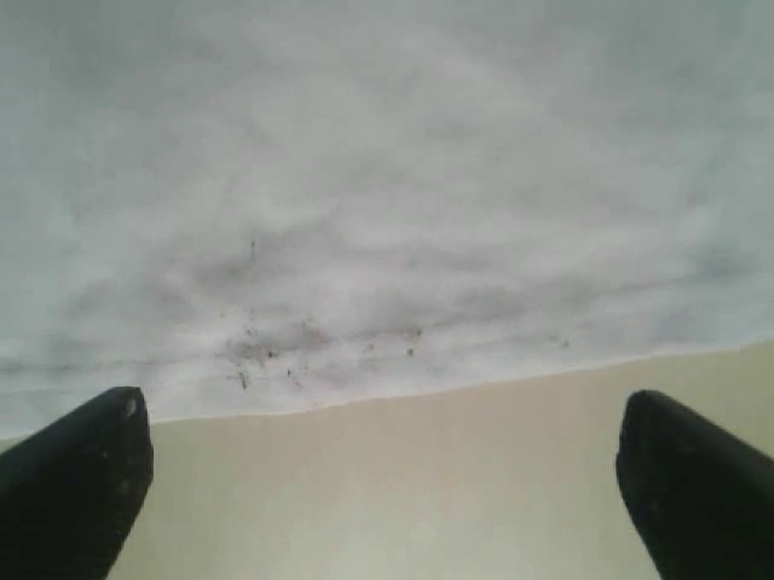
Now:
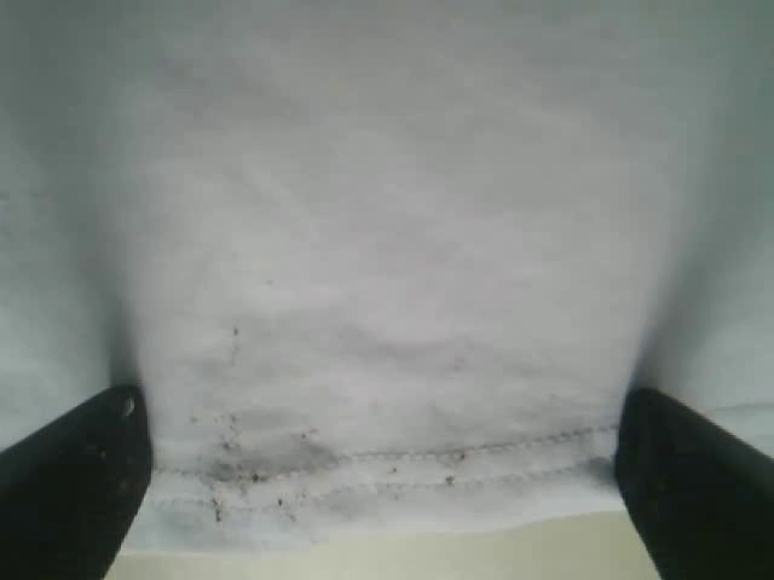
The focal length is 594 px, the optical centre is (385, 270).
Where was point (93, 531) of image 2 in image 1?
on the gripper
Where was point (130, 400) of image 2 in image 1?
on the gripper
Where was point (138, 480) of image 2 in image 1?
on the gripper
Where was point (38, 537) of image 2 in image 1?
on the gripper
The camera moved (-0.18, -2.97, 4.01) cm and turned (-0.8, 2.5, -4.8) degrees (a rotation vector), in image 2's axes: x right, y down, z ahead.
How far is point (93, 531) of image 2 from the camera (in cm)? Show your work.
Same point in image 1: it moves with the camera, so can't triangulate
Depth by eye ≈ 9.9 cm
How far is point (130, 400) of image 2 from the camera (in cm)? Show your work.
Same point in image 1: it moves with the camera, so can't triangulate
Depth by eye ≈ 11.0 cm
